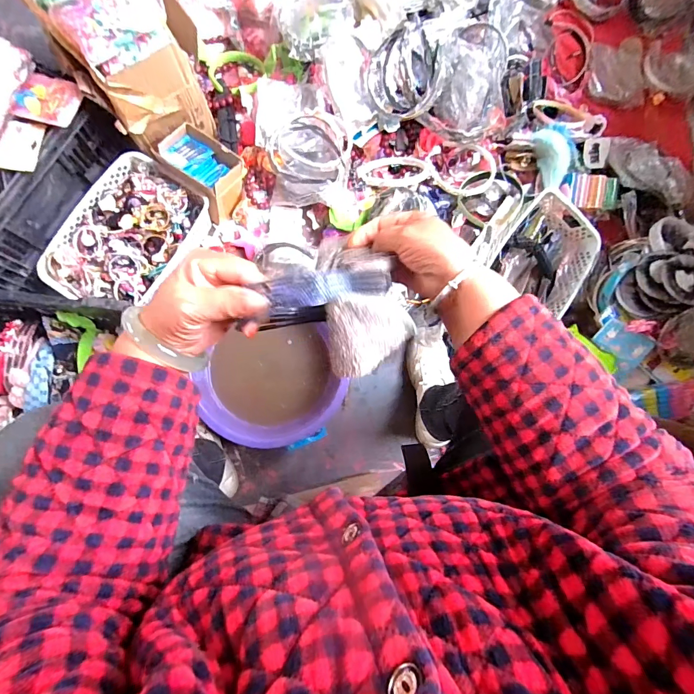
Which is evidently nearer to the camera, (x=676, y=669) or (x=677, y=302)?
(x=676, y=669)

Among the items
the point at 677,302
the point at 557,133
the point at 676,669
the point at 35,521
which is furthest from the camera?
the point at 557,133

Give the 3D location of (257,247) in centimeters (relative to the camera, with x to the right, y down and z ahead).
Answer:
(-18.8, -20.9, 80.7)

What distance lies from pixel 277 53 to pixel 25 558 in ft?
3.179

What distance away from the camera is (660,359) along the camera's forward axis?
0.769 metres

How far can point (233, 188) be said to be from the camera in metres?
0.792

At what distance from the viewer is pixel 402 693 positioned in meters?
0.157

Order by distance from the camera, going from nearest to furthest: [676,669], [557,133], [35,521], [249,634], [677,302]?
1. [676,669]
2. [249,634]
3. [35,521]
4. [677,302]
5. [557,133]

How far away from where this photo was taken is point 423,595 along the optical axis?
20.7 cm

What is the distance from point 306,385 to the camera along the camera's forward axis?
0.717 meters

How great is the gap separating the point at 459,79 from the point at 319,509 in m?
0.890

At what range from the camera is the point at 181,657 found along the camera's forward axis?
182mm

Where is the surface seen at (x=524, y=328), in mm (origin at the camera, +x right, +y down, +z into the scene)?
(144, -15, 311)

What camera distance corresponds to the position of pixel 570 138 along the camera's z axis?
83.9cm

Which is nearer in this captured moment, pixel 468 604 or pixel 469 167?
pixel 468 604

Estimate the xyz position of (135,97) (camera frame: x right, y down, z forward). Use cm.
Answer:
(-33.9, -39.9, 61.8)

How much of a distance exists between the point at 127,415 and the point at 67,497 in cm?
6.2

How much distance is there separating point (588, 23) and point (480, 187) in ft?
2.156

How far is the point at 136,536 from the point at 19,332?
1.789ft

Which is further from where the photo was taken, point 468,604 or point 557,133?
point 557,133

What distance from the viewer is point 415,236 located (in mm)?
339

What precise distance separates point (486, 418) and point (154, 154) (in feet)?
2.376

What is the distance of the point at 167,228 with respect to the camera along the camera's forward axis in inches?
28.60
